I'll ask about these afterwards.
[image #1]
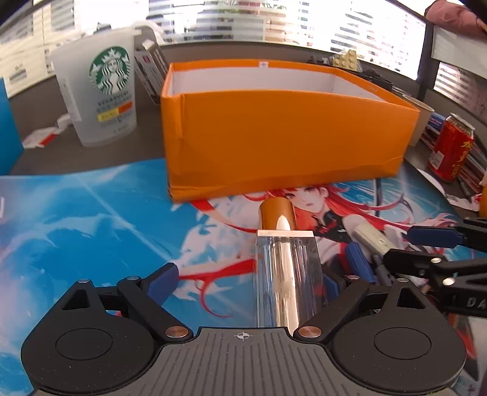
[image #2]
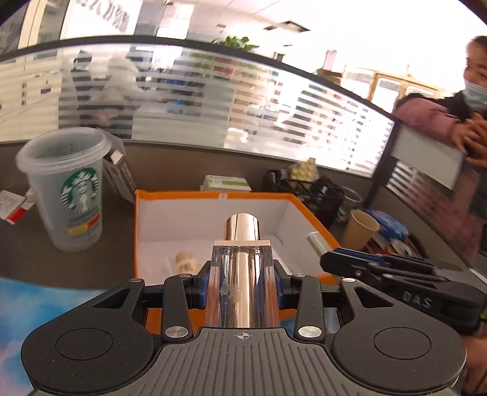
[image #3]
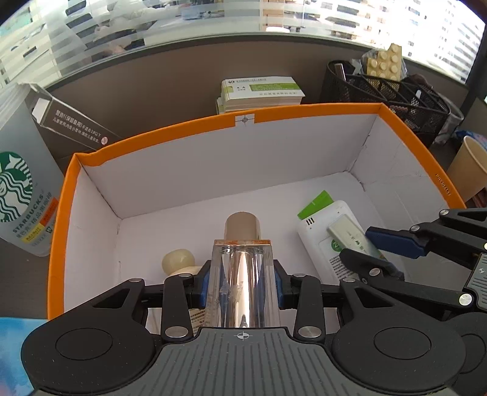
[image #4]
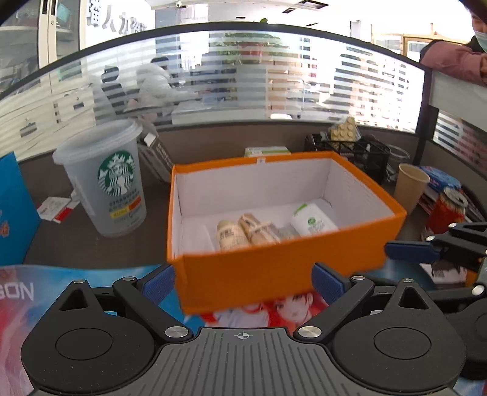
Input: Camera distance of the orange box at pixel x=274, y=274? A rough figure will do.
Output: 224 mm
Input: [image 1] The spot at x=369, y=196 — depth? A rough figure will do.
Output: 233 mm
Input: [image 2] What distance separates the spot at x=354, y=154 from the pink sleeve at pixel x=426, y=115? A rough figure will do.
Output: 252 mm
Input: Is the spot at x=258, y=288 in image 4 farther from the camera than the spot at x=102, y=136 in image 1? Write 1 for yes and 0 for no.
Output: 0
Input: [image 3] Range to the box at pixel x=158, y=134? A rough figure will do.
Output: 151 mm
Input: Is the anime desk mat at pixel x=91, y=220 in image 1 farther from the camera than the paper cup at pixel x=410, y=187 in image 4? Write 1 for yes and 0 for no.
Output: 0
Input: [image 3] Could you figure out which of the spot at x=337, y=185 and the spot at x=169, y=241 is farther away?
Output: the spot at x=337, y=185
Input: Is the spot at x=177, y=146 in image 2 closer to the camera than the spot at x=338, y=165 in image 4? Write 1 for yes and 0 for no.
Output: 0
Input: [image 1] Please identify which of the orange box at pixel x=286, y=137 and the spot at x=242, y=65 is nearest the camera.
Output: the orange box at pixel x=286, y=137
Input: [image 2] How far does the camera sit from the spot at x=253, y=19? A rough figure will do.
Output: 3655 mm
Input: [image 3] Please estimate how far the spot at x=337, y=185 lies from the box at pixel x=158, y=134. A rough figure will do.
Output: 200 mm
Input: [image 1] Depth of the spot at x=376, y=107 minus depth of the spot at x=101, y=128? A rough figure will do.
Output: -104 mm
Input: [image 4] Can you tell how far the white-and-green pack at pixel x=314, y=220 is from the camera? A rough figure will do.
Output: 344 mm
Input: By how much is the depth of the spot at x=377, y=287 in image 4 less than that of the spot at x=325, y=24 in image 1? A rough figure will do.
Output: 272 mm
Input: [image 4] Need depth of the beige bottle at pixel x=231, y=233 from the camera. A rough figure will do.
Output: 310 mm
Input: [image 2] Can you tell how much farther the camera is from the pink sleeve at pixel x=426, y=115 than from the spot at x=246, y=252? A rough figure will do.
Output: 288 mm
